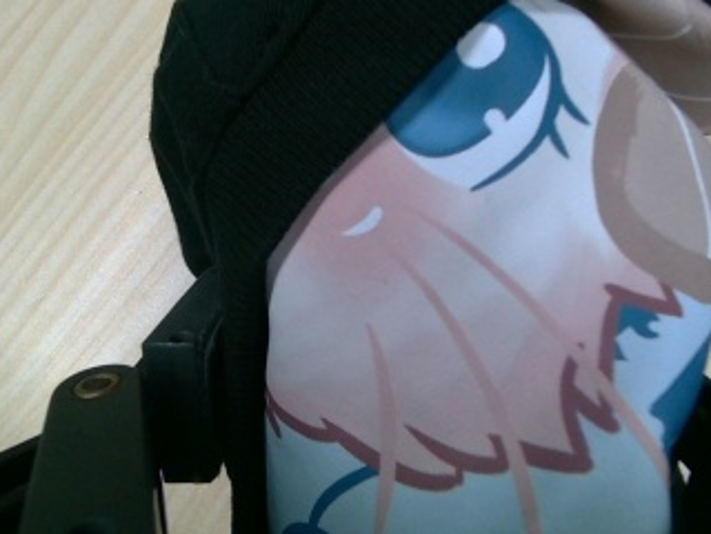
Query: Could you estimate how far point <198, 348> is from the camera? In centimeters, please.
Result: 7.1
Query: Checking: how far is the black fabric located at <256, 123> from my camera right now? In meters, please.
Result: 0.055
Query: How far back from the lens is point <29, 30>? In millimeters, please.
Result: 177
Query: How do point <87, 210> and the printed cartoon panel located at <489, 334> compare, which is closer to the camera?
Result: printed cartoon panel located at <489, 334>
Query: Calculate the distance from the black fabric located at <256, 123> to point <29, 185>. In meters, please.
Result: 0.148
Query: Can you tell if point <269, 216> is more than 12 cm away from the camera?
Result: No.
